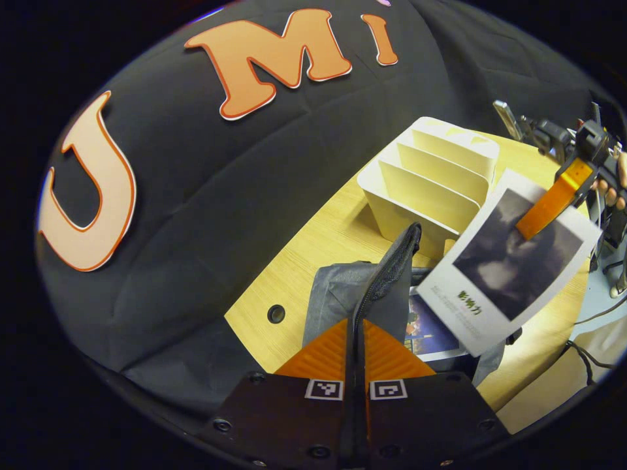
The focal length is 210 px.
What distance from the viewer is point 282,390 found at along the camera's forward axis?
0.059 meters

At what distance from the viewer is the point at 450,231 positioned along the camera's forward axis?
28.6 centimetres

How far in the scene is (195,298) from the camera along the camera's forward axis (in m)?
0.449

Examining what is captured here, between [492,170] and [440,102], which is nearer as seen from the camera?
[492,170]

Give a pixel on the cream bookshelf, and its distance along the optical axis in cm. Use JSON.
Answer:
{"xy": [435, 176], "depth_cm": 41.2}

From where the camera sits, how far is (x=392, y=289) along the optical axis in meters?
0.166

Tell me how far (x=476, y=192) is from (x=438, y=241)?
0.181 meters

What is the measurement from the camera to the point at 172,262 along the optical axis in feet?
1.184

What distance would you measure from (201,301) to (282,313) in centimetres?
22.0

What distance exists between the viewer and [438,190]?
34.5 cm

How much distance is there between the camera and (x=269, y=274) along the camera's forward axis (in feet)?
1.932

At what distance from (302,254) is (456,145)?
528 mm

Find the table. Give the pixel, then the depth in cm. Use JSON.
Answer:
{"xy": [324, 241], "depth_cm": 57.6}

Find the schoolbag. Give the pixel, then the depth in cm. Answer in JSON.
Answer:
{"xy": [337, 296], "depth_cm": 42.1}

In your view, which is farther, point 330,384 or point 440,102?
point 440,102

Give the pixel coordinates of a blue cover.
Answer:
[430, 329]

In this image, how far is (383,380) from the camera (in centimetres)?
6.2

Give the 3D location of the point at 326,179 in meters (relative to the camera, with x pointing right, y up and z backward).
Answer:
(0.034, 0.184, -0.595)

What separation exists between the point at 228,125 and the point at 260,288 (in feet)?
1.563

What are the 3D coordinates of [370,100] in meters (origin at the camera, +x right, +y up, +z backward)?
(0.154, 0.479, -0.508)

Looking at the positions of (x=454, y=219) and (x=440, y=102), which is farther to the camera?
(x=440, y=102)
